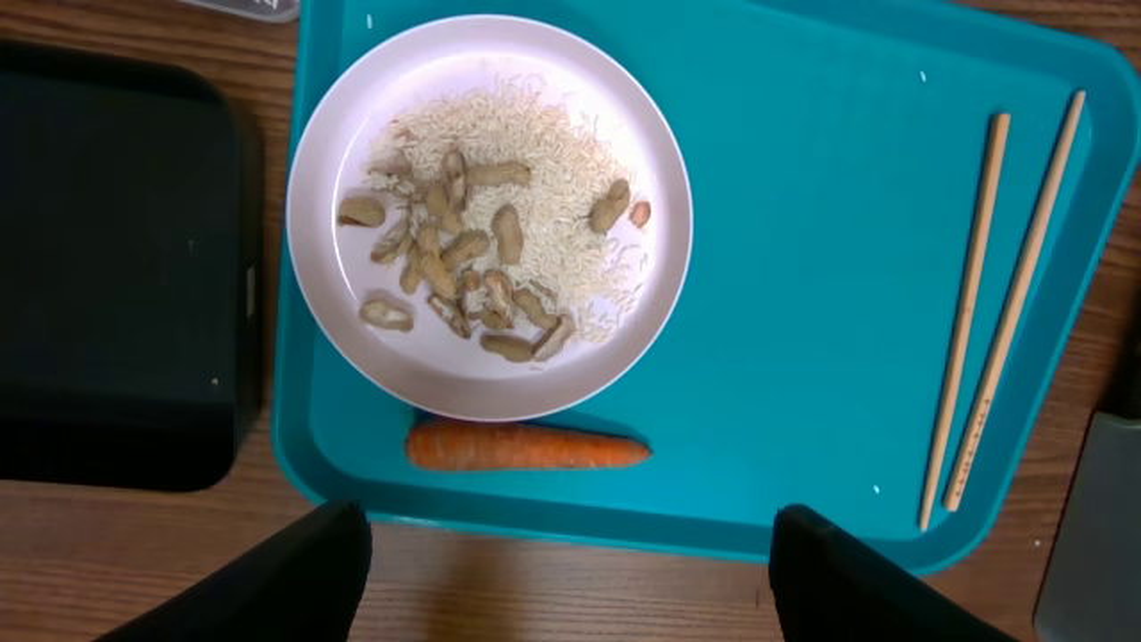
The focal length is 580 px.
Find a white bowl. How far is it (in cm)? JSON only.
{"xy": [450, 56], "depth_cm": 25.8}
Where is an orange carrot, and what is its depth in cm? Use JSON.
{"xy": [450, 446], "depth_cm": 28.7}
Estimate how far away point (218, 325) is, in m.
0.286
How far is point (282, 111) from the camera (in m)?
0.267
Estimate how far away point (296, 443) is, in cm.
29.9
